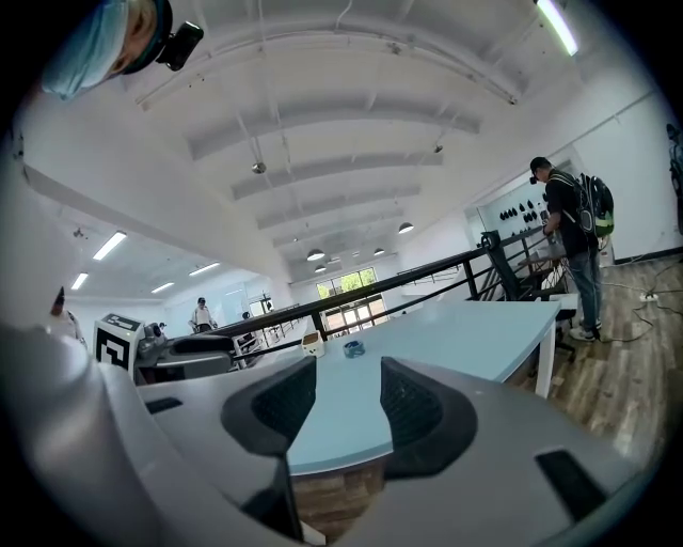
- The point at column 480, row 209 nearer to the lens than the point at column 411, row 288? Yes or no?
- Yes.
- Is the point at column 416, row 344 less than 0.24 m away from where the picture was taken? Yes or no?
- No.
- What distance separates the point at column 416, row 344 from the point at column 395, row 180? (Unit: metres)
- 5.08 m.
- Distance of the point at column 254, row 347 from the lens? (Unit: metres)
- 3.41 m.
- How much depth separates the point at column 395, row 180 from the point at column 365, row 260? (Unit: metres)
- 2.26 m.
- If you measured straight from the point at column 218, row 162 to the point at column 365, row 260 with a ruler, what would you get? (Unit: metres)
- 5.65 m.
